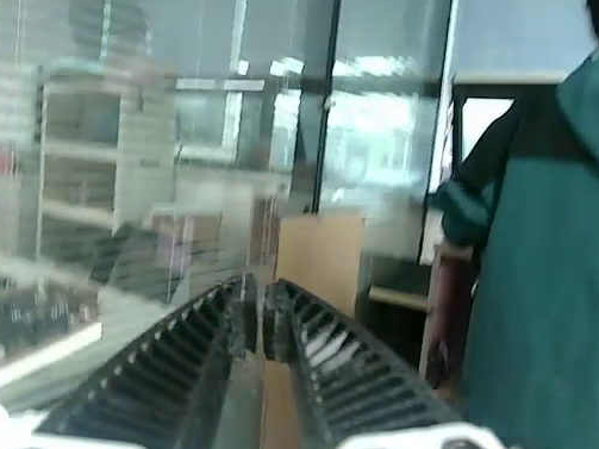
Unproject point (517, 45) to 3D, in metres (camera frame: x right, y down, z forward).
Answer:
(0.916, -0.752, 2.260)

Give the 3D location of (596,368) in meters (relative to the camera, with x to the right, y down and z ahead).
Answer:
(0.433, 0.210, 0.800)

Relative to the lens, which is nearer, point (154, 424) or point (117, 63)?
point (154, 424)

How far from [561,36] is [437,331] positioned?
155.2 centimetres

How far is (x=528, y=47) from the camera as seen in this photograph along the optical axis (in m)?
2.24

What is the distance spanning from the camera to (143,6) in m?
0.94

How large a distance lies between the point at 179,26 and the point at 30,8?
0.31 meters

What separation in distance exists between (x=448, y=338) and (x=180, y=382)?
4.046 feet

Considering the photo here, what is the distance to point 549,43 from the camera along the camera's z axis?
7.224 feet

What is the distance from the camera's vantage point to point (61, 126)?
0.84 m

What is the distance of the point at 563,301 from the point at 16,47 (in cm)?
89.1

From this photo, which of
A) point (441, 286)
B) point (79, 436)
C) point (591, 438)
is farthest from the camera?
point (441, 286)

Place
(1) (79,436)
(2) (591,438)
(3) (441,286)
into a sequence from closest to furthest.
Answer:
(1) (79,436), (2) (591,438), (3) (441,286)

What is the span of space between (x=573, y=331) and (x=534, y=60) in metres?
1.74

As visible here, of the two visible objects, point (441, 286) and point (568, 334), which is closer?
point (568, 334)

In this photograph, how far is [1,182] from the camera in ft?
2.52

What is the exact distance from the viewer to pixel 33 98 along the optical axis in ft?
2.59

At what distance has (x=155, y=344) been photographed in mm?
104

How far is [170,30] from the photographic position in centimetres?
100.0

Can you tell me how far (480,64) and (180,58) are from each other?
5.569 feet

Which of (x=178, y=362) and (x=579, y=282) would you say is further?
(x=579, y=282)

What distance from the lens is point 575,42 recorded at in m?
2.15

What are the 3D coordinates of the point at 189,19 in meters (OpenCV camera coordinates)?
(-0.213, -0.399, 1.034)
